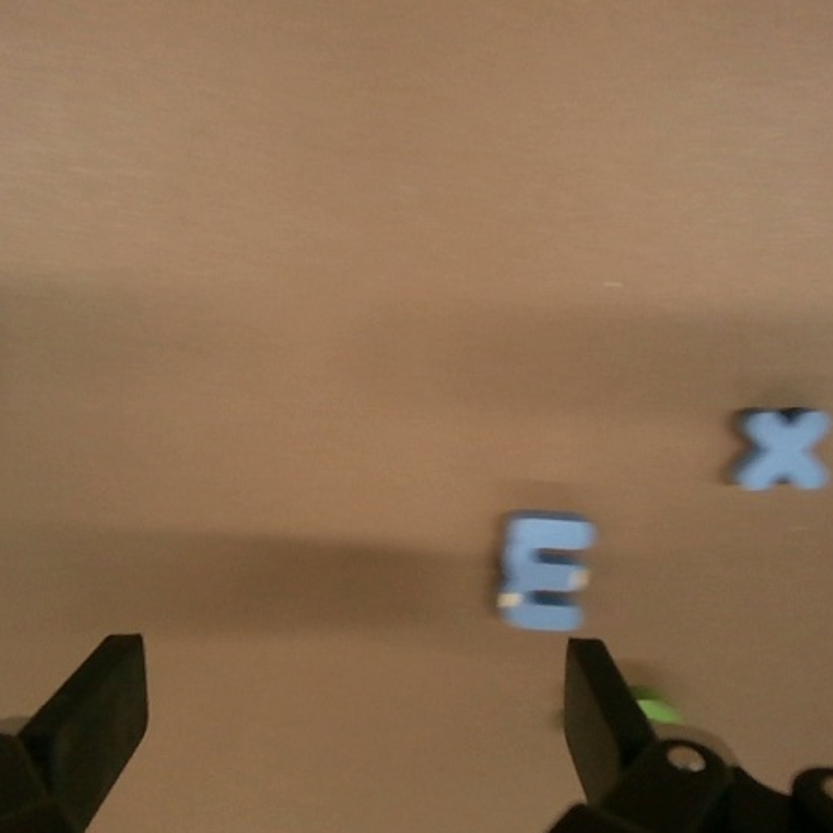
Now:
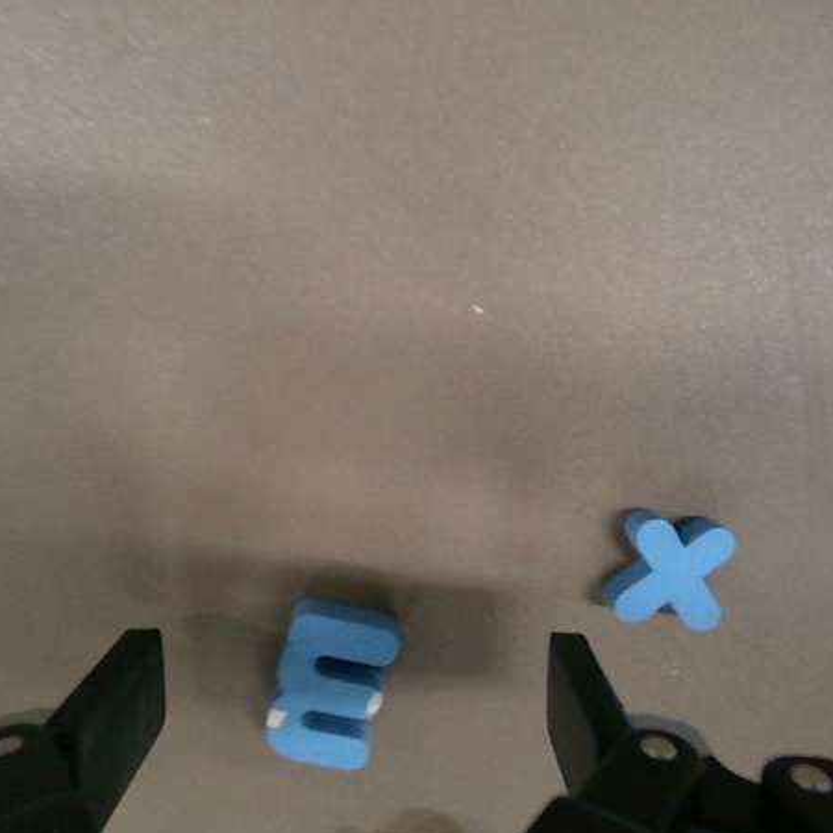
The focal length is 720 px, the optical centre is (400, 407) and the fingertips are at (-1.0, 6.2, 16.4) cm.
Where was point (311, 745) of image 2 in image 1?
[535, 615]
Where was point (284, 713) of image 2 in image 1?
[511, 595]
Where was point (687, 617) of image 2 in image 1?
[801, 480]
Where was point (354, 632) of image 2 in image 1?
[555, 527]
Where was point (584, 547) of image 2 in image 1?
[710, 442]
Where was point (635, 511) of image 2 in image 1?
[746, 410]
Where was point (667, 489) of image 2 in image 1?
[768, 390]
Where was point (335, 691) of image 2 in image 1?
[549, 573]
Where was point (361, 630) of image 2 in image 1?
[561, 525]
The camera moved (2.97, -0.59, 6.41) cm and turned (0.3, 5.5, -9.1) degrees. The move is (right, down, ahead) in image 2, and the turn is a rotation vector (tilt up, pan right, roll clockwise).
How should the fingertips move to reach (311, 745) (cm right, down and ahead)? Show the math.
In image 1: (535, 615)
Lens distortion: small
With the camera's turn undone = (535, 615) rotated by (-0.3, -5.5, 9.1) degrees = (431, 630)
Disparity in x = 431 − 311 = 120 px
Pixels from centre = 431 − 400 = 31 px
Depth = (focal length × move right − pixels from centre × move ahead) / disparity = (720 × 2.97 − 31 × 6.41) / 120 = (2138.4 − 198.71) / 120 = 1939.69 / 120 = 16.2 cm
Right of the camera = (x − centre x) × depth / focal length = (311 − 400) × 16.2 / 720 = -2.0 cm
Down from the camera = (y − centre y) × depth / focal length = (745 − 407) × 16.2 / 720 = 7.6 cm
Offset = (right, down, depth) − fingertips = (-2.0, 7.6, 16.2) − (-1.0, 6.2, 16.4) = (-1.0, 1.4, -0.2) cm
Would closing now pinch that exact spot? maybe
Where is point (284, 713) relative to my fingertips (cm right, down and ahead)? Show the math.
In image 1: (511, 595)
Lens distortion: small
With the camera's turn undone = (511, 595) rotated by (-0.3, -5.5, 9.1) degrees = (410, 607)
Disparity in x = 410 − 284 = 126 px
Pixels from centre = 410 − 400 = 10 px
Depth = (focal length × move right − pixels from centre × move ahead) / disparity = (720 × 2.97 − 10 × 6.41) / 126 = (2138.4 − 64.1) / 126 = 2074.3 / 126 = 16.5 cm
Right of the camera = (x − centre x) × depth / focal length = (284 − 400) × 16.5 / 720 = -2.7 cm
Down from the camera = (y − centre y) × depth / focal length = (713 − 407) × 16.5 / 720 = 7.0 cm
Offset = (right, down, depth) − fingertips = (-2.7, 7.0, 16.5) − (-1.0, 6.2, 16.4) = (-1.7, 0.8, 0.1) cm
Would closing now pinch that exact spot? yes
